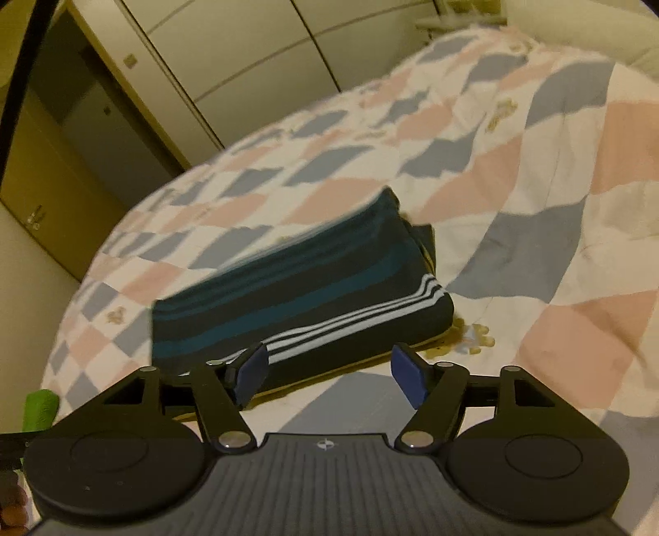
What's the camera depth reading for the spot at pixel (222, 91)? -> 161.5cm
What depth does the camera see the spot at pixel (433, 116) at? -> 56.7cm
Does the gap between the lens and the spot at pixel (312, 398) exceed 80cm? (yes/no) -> no
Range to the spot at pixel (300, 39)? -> 141.5cm
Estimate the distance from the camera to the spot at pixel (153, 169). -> 300.3cm
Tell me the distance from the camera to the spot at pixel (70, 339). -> 70.0cm
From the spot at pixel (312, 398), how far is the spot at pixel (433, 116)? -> 58.7cm
